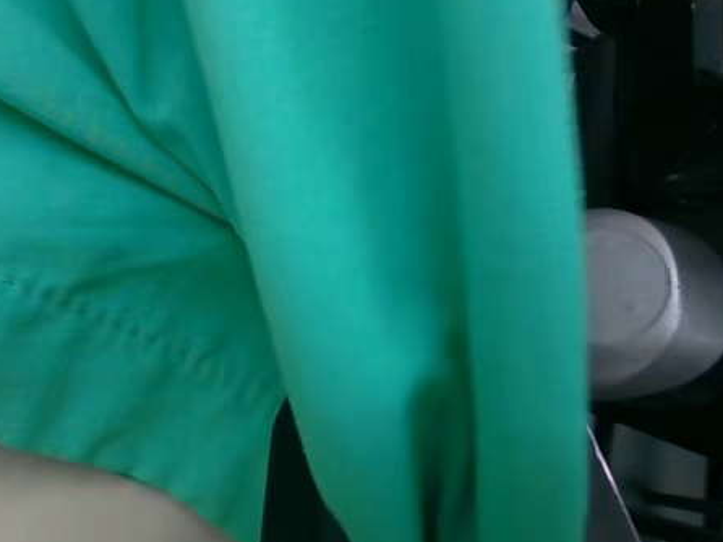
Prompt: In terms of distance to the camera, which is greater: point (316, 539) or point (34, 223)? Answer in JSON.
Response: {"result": "point (34, 223)"}

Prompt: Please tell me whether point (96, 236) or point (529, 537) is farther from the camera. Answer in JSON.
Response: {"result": "point (96, 236)"}

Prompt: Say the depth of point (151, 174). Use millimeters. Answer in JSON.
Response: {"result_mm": 86}

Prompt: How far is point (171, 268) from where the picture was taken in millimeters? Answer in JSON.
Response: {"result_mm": 91}

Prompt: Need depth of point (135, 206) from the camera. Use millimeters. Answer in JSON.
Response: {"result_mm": 88}

